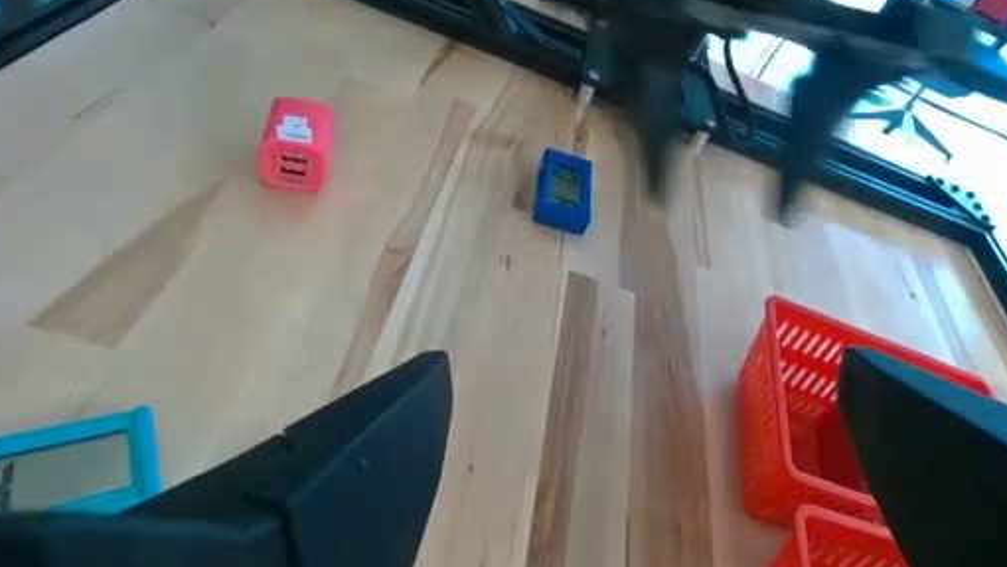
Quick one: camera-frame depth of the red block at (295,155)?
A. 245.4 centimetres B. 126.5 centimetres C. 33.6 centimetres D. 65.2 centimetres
C.
